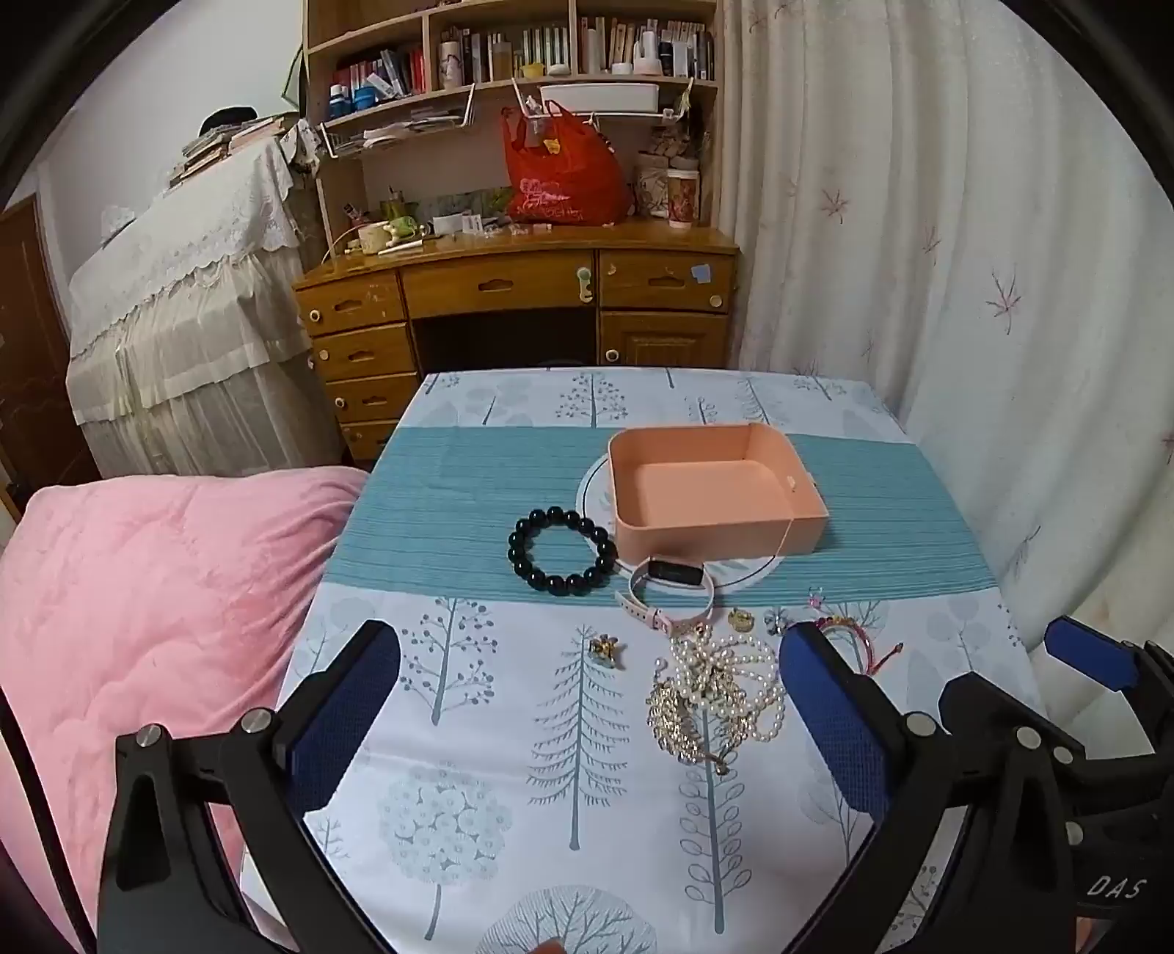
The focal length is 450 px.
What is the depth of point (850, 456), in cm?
45.6
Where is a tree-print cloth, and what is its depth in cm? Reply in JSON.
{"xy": [511, 806], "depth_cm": 23.0}
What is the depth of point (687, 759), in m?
0.249
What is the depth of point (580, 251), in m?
0.944
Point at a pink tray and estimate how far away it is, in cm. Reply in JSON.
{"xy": [731, 492], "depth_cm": 41.9}
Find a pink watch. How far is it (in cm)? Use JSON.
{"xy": [654, 568], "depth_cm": 34.8}
